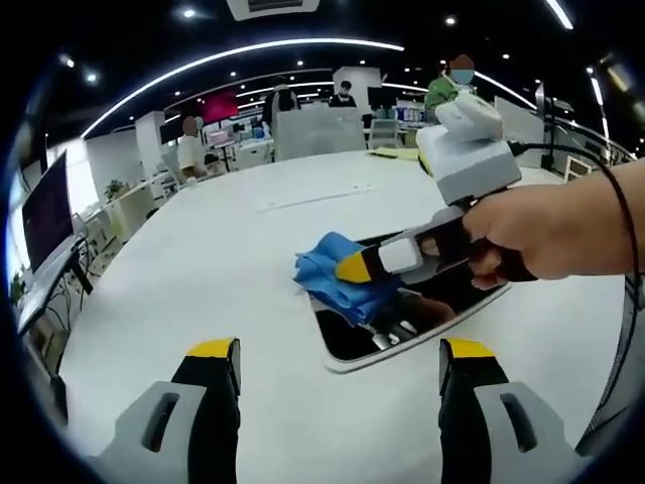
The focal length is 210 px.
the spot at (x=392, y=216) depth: 362mm
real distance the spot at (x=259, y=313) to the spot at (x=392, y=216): 267mm
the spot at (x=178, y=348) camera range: 162mm
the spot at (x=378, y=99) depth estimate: 3198mm
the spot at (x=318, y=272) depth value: 216mm
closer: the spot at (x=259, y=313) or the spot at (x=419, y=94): the spot at (x=259, y=313)
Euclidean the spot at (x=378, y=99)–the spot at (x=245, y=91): 3616mm
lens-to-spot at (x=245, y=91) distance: 4193mm
